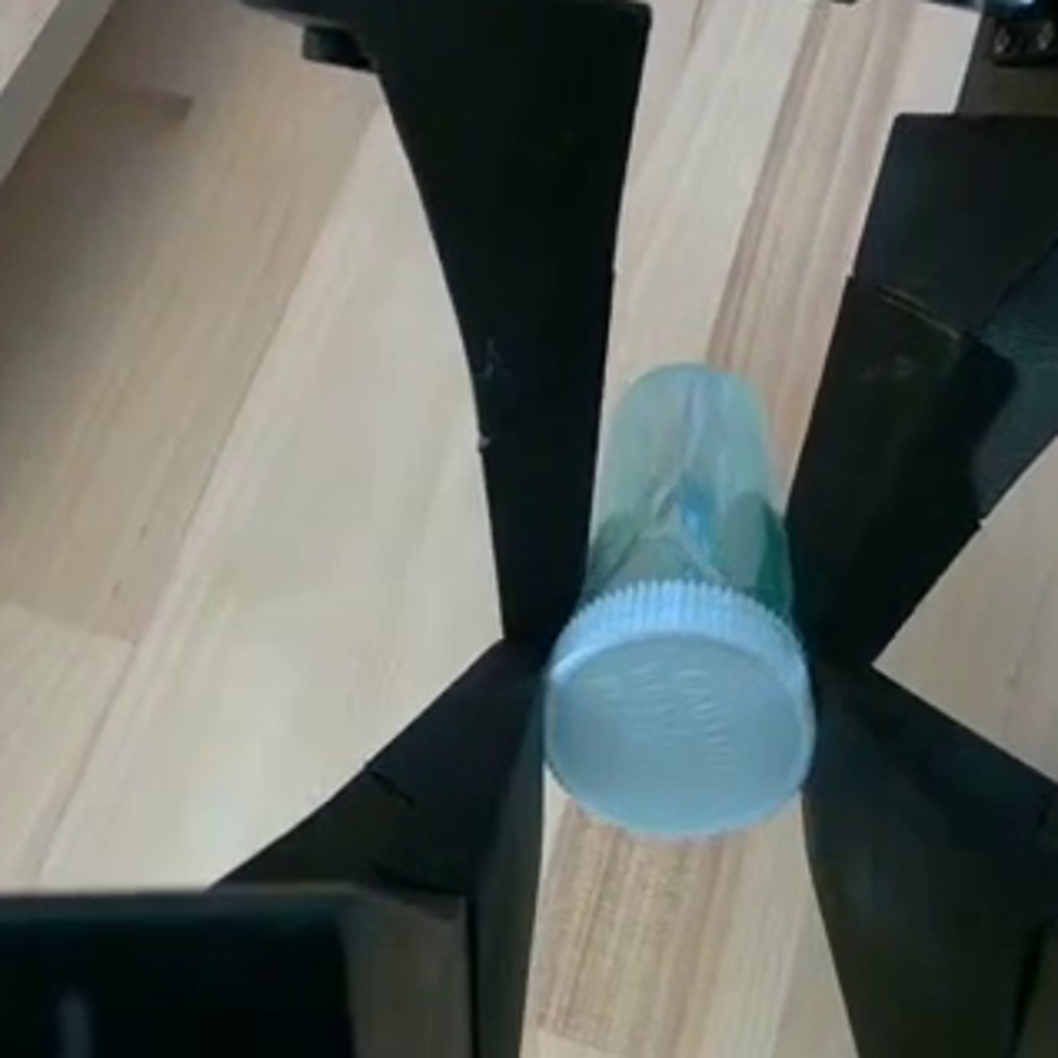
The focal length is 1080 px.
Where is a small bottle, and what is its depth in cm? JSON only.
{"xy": [677, 670], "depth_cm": 9.8}
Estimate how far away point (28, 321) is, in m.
0.248
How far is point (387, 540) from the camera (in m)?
0.222
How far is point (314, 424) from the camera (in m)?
0.233
